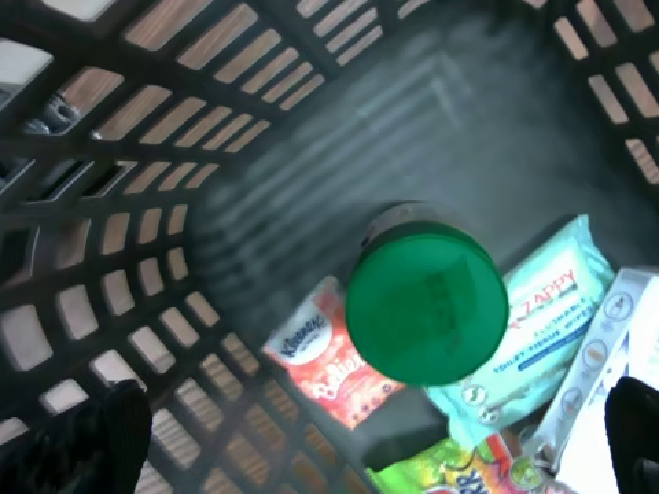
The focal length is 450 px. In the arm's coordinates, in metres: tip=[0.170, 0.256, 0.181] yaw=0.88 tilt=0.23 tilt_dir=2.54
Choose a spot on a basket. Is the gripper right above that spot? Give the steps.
Basket: at (147, 206)
Where the gripper would land: (382, 289)
Gap right in the picture ≈ -0.113 m
Gap up in the picture ≈ 0.024 m
Picture right, in the arm's axes = (cos(yaw), sin(yaw)) = (cos(0.88), sin(0.88)) = (0.637, 0.771)
Picture up, in the arm's axes = (-sin(yaw), cos(yaw)) = (-0.771, 0.637)
Move = gap right × picture right + gap up × picture up = -0.113 × (0.637, 0.771) + 0.024 × (-0.771, 0.637) = (-0.090, -0.072) m
New position = tip + move = (0.170, 0.256) + (-0.090, -0.072) = (0.080, 0.184) m
Length of the move = √((-0.090)² + (-0.072)²) = 0.115 m
Lined up (within 0.02 m)? 0.115 ≥ 0.02, so no
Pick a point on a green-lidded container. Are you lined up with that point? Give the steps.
Green-lidded container: at (429, 309)
Where the gripper would land: (382, 289)
Gap right in the picture ≈ 0.018 m
Gap up in the picture ≈ -0.007 m
Picture right, in the arm's axes = (cos(yaw), sin(yaw)) = (cos(0.88), sin(0.88)) = (0.637, 0.771)
Picture up, in the arm's axes = (-sin(yaw), cos(yaw)) = (-0.771, 0.637)
Move = gap right × picture right + gap up × picture up = 0.018 × (0.637, 0.771) + (-0.007) × (-0.771, 0.637) = (0.017, 0.009) m
New position = tip + move = (0.170, 0.256) + (0.017, 0.009) = (0.187, 0.265) m
Length of the move = √(0.017² + 0.009²) = 0.019 m
Lined up (within 0.02 m)? 0.019 < 0.02, so yes
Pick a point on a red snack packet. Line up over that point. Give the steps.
Red snack packet: at (317, 362)
Where the gripper would land: (382, 289)
Gap right in the picture ≈ -0.036 m
Gap up in the picture ≈ -0.062 m
Picture right, in the arm's axes = (cos(yaw), sin(yaw)) = (cos(0.88), sin(0.88)) = (0.637, 0.771)
Picture up, in the arm's axes = (-sin(yaw), cos(yaw)) = (-0.771, 0.637)
Move = gap right × picture right + gap up × picture up = -0.036 × (0.637, 0.771) + (-0.062) × (-0.771, 0.637) = (0.025, -0.067) m
New position = tip + move = (0.170, 0.256) + (0.025, -0.067) = (0.195, 0.189) m
Length of the move = √(0.025² + (-0.067)²) = 0.072 m
Lined up to begin with (within 0.02 m)? 0.072 ≥ 0.02, so no
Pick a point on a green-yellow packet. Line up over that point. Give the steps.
Green-yellow packet: at (468, 471)
Where the gripper would land: (382, 289)
Gap right in the picture ≈ 0.050 m
Gap up in the picture ≈ -0.130 m
Picture right, in the arm's axes = (cos(yaw), sin(yaw)) = (cos(0.88), sin(0.88)) = (0.637, 0.771)
Picture up, in the arm's axes = (-sin(yaw), cos(yaw)) = (-0.771, 0.637)
Move = gap right × picture right + gap up × picture up = 0.050 × (0.637, 0.771) + (-0.130) × (-0.771, 0.637) = (0.132, -0.044) m
New position = tip + move = (0.170, 0.256) + (0.132, -0.044) = (0.302, 0.212) m
Length of the move = √(0.132² + (-0.044)²) = 0.139 m
Lined up to begin with (within 0.02 m)? 0.139 ≥ 0.02, so no
